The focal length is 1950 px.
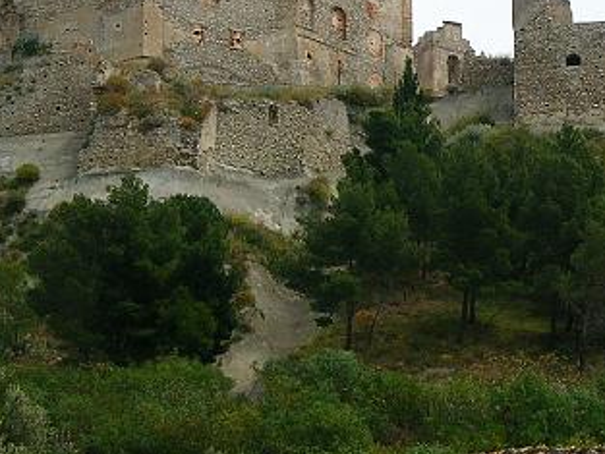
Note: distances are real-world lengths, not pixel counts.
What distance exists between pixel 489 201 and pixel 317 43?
2271cm

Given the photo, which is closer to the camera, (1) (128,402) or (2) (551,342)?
(1) (128,402)

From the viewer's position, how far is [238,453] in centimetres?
3420

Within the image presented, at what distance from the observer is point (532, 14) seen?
220 ft

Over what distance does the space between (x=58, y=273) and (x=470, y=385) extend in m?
12.1

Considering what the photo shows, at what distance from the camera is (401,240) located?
48475mm

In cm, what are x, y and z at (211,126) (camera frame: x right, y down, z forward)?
(-285, -316, 6159)

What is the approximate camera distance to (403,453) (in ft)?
109

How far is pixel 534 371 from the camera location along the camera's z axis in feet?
140

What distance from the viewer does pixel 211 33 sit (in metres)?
68.2

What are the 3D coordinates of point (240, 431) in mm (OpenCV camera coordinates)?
(-1090, 3637, 35032)

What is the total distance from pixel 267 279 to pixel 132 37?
1648 centimetres

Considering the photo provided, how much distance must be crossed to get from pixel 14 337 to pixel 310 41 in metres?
26.6

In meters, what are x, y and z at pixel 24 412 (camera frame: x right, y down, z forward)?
(-4.65, 3.10, 33.24)

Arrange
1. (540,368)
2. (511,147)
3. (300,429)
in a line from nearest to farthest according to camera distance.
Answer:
1. (300,429)
2. (540,368)
3. (511,147)

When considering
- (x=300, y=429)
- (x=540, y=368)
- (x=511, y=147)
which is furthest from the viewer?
(x=511, y=147)

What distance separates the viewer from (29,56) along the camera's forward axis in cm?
6790

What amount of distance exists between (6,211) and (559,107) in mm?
18829

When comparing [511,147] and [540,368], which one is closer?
[540,368]

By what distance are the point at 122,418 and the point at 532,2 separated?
35188 millimetres

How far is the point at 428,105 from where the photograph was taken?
2615 inches

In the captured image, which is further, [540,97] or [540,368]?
[540,97]

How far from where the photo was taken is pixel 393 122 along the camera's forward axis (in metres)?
57.5
